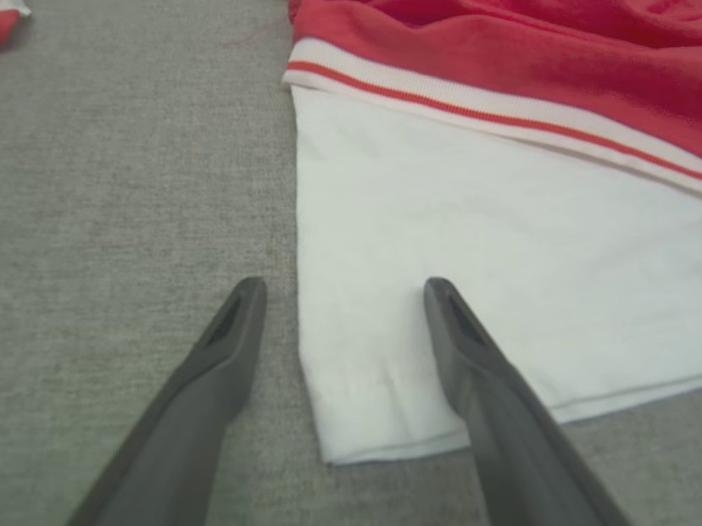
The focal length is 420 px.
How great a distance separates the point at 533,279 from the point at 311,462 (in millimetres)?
74

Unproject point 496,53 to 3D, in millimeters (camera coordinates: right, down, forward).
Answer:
(50, -72, 139)

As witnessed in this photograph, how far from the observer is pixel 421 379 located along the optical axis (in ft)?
0.303

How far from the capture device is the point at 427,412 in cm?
8.9

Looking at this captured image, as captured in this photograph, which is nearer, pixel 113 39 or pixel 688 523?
pixel 688 523

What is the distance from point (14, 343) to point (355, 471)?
82mm

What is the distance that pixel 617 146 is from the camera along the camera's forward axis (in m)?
0.132

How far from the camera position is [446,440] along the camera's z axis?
0.087 meters

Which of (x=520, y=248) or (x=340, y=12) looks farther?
(x=340, y=12)

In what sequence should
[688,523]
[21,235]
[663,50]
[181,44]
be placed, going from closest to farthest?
[688,523] < [21,235] < [663,50] < [181,44]

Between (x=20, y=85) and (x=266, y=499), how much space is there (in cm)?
16.2

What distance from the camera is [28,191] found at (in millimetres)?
117

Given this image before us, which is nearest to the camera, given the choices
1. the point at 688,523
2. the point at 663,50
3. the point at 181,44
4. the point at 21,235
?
the point at 688,523

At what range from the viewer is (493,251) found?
11.6cm

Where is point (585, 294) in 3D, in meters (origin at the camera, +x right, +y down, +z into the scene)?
(0.063, 0.009, 0.110)

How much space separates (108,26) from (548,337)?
8.14 inches

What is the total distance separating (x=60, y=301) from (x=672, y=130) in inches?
7.56

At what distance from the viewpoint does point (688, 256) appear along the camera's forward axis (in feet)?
0.372

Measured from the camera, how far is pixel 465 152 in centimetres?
13.2

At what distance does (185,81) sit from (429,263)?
0.113 m

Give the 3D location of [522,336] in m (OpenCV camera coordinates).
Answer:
(0.043, 0.019, 0.102)

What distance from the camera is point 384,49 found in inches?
5.82

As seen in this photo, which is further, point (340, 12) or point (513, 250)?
point (340, 12)
